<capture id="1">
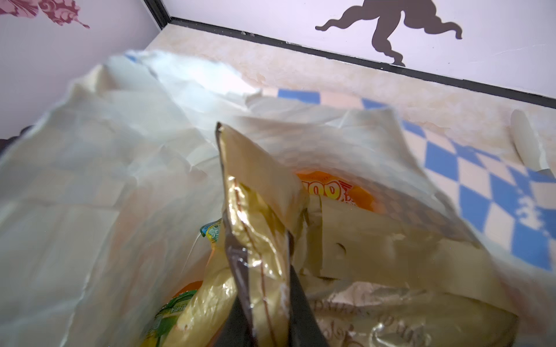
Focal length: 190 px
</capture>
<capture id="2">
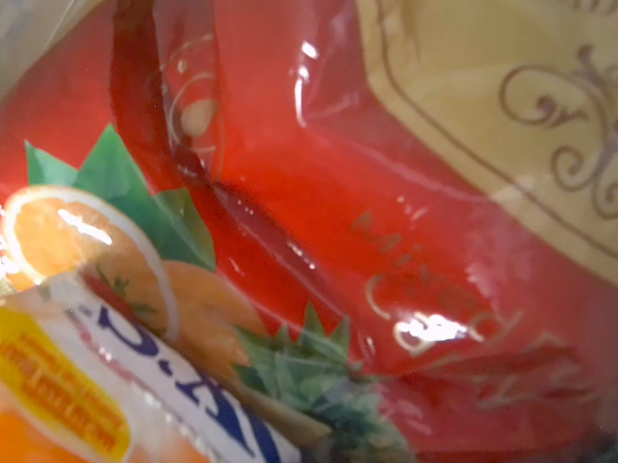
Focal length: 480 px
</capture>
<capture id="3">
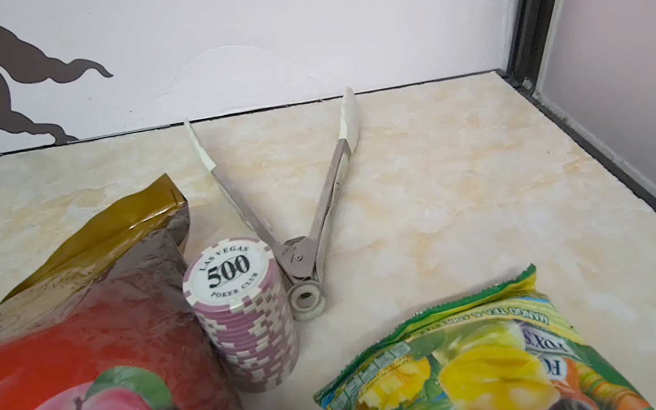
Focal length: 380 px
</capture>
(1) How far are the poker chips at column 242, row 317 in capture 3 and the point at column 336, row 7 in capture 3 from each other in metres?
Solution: 0.370 metres
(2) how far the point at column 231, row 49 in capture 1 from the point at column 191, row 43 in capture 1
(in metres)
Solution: 0.116 metres
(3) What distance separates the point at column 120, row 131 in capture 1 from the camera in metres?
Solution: 0.070 metres
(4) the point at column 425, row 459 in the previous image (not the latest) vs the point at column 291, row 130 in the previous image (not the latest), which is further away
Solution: the point at column 425, row 459 in the previous image (not the latest)
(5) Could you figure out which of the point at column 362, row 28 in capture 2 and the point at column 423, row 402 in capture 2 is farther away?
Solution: the point at column 423, row 402 in capture 2
